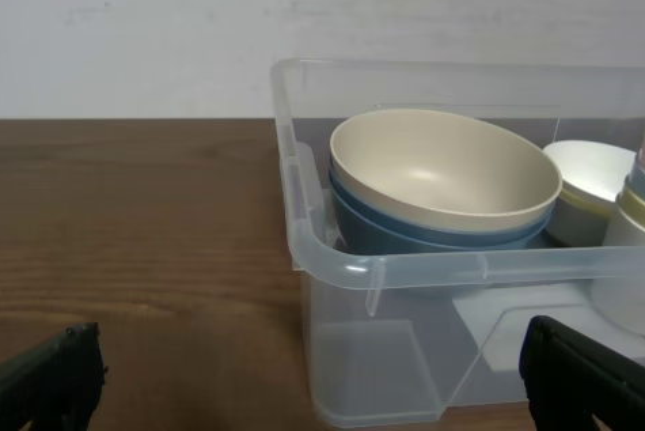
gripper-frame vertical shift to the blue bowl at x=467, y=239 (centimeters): 8 down
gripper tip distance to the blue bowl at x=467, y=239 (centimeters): 20
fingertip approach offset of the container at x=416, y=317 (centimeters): 8
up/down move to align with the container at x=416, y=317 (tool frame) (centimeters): 6 down
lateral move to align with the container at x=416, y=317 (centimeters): 5 to the right
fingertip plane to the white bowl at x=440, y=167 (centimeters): 29
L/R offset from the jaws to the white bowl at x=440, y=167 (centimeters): 12 to the right
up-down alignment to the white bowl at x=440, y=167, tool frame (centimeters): 9 down
